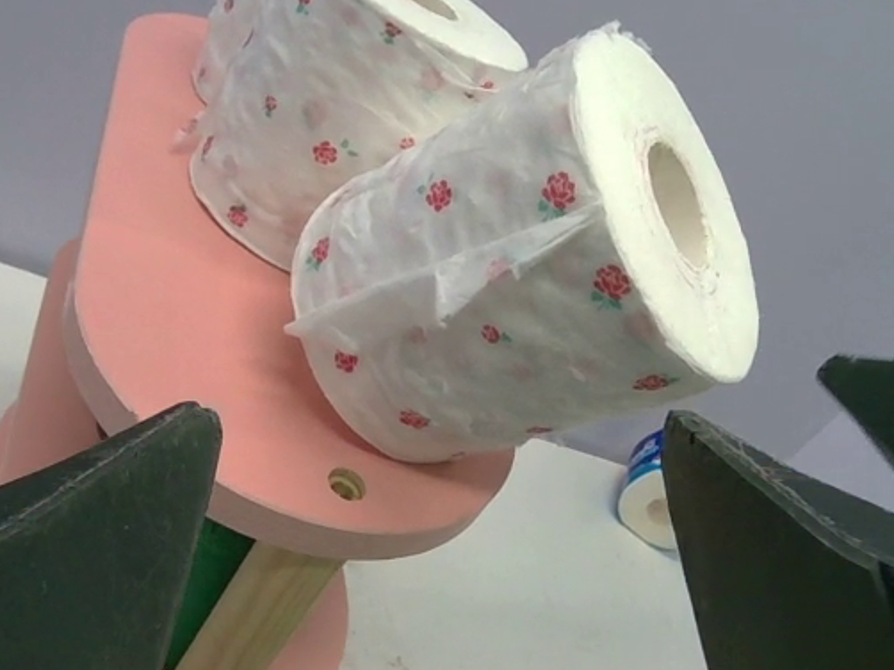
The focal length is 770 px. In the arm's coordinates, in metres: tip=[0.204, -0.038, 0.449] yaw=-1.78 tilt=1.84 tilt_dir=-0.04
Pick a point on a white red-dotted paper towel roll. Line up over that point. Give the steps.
White red-dotted paper towel roll: pixel (232, 15)
Going straight down, the gripper lands: below the picture
Offset right in the picture ≈ -0.110 m
Offset up in the picture ≈ 0.286 m
Picture right, in the arm's axes = (cos(yaw), sin(yaw)) = (cos(-1.78), sin(-1.78)) = (-0.208, -0.978)
Picture up, in the arm's axes = (-sin(yaw), cos(yaw)) = (0.978, -0.208)
Move = offset right × picture right + offset up × picture up = -0.110 × (-0.208, -0.978) + 0.286 × (0.978, -0.208) = (0.303, 0.048) m
Target = tip + move = (0.204, -0.038) + (0.303, 0.048) = (0.507, 0.010) m
Length of the move = √(0.303² + 0.048²) = 0.307 m
Lined up before moving (within 0.02 m)? 0.307 ≥ 0.02, so no
